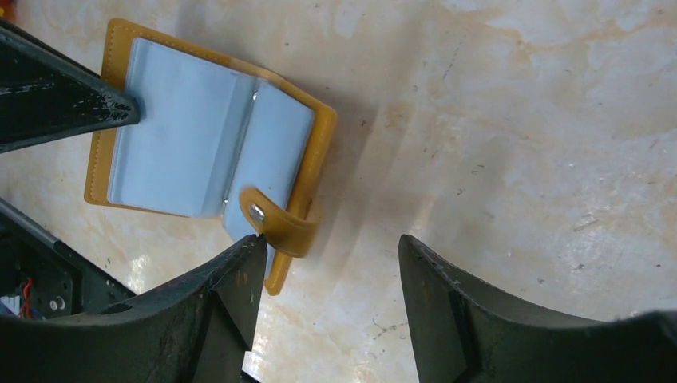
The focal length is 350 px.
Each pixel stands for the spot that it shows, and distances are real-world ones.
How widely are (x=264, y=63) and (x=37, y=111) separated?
0.11 metres

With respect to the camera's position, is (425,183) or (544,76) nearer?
(544,76)

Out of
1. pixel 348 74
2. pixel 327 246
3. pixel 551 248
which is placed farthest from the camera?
pixel 327 246

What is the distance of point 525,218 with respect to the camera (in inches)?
6.24

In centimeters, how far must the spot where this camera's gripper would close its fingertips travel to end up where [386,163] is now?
5.7

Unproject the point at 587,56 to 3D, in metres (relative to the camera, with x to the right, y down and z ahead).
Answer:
(0.101, -0.056, 0.139)

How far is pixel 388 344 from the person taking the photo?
200 millimetres

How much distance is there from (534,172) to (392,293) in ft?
0.31

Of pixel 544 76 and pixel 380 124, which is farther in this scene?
pixel 380 124

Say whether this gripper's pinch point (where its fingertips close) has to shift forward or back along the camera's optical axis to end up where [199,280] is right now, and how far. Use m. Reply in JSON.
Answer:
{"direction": "back", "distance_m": 0.058}

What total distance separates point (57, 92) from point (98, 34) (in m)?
0.14

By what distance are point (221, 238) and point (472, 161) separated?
6.73 inches

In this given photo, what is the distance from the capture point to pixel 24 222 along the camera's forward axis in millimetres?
348

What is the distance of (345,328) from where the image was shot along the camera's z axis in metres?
0.21

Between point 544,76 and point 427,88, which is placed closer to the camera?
point 544,76

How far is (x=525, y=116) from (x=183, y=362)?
0.514 feet

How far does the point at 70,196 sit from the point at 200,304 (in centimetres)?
31.6

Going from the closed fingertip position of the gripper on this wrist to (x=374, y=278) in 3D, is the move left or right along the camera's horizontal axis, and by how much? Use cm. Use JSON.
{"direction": "right", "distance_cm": 2.4}

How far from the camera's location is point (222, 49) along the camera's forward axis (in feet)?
0.70

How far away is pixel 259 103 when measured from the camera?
183 mm

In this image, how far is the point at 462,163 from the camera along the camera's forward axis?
16.6cm

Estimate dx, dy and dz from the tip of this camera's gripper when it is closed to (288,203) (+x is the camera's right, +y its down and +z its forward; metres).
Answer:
(-0.021, -0.015, 0.024)

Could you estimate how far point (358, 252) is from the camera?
0.650 ft

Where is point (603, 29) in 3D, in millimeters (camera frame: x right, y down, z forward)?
(105, -65, 135)

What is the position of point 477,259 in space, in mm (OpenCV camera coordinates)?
(69, 33, 171)

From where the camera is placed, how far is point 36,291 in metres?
0.35

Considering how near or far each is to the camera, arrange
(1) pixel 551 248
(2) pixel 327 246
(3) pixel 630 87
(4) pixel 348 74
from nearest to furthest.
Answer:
(3) pixel 630 87 → (1) pixel 551 248 → (4) pixel 348 74 → (2) pixel 327 246
